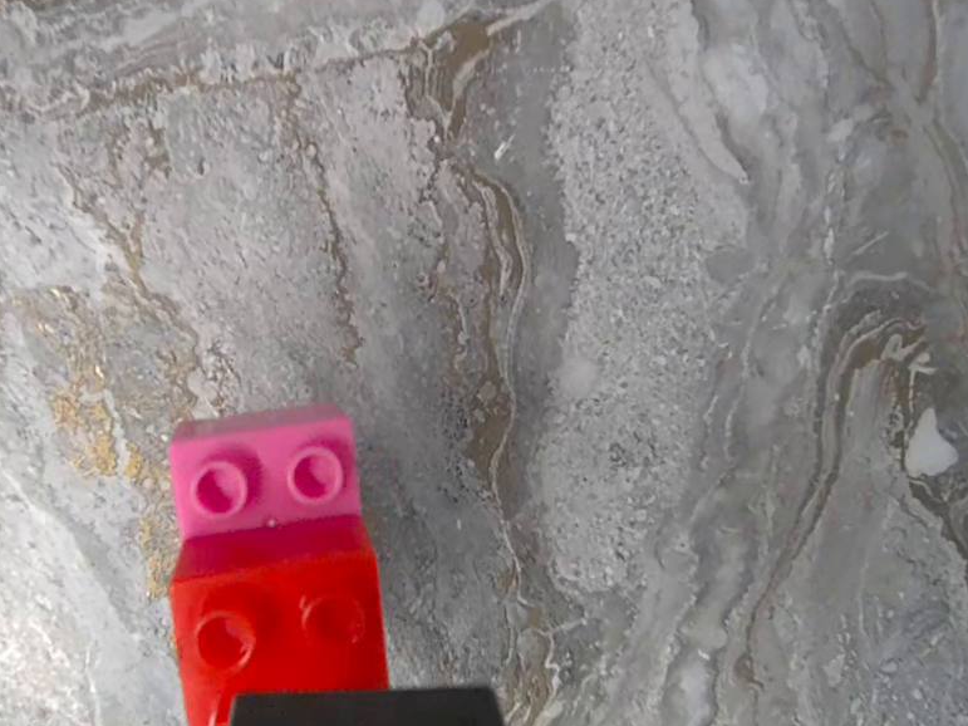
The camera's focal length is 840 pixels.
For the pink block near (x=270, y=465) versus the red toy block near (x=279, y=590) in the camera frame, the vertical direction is up.
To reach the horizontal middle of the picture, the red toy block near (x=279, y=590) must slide right.
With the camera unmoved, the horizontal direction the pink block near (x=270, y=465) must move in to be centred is right.
